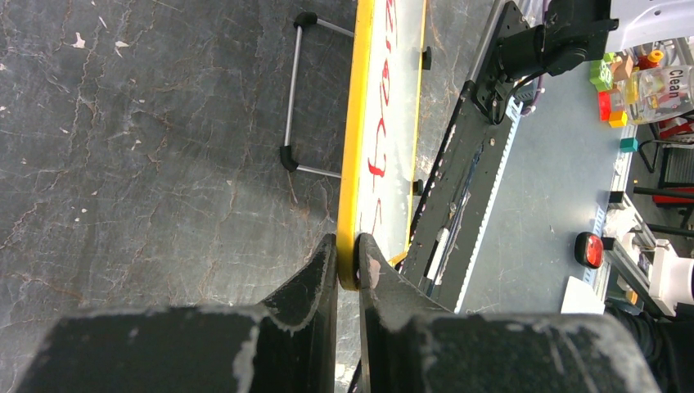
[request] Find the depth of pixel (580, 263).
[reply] 67.2 centimetres.
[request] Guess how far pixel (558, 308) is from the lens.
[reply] 63.6 centimetres.
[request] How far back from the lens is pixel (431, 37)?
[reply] 45.6 centimetres.
